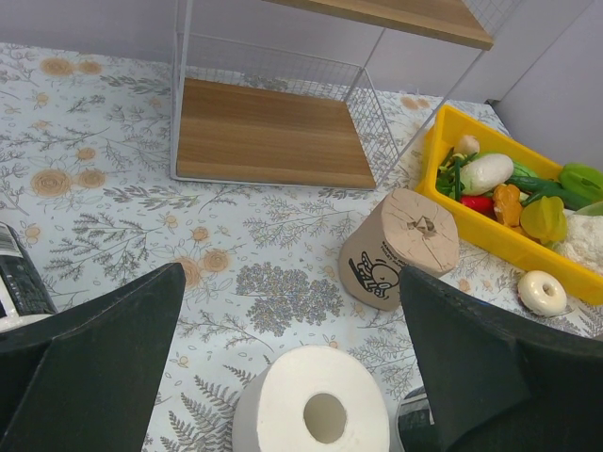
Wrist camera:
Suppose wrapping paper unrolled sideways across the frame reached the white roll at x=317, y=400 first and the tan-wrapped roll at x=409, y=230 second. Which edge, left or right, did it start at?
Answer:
left
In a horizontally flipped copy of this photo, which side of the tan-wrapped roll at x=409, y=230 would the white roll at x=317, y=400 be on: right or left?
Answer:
right
